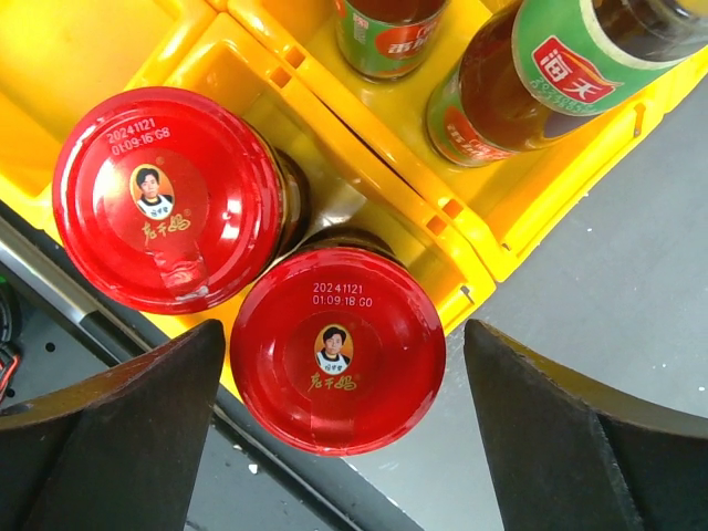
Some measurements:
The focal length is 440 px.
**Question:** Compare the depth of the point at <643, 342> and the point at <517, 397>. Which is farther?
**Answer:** The point at <643, 342>.

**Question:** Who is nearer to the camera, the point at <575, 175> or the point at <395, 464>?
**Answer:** The point at <575, 175>.

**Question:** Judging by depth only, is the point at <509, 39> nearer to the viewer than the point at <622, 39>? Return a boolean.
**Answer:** False

